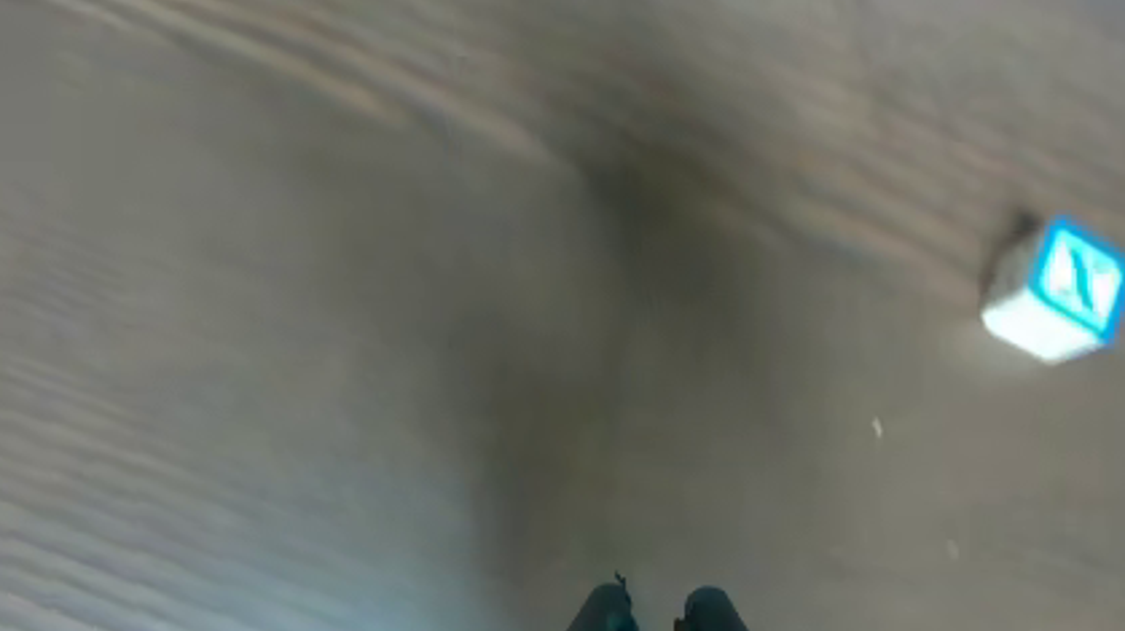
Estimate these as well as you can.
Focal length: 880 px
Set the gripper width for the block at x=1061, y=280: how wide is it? Around 0.043 metres
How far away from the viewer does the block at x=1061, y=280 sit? Around 0.276 metres
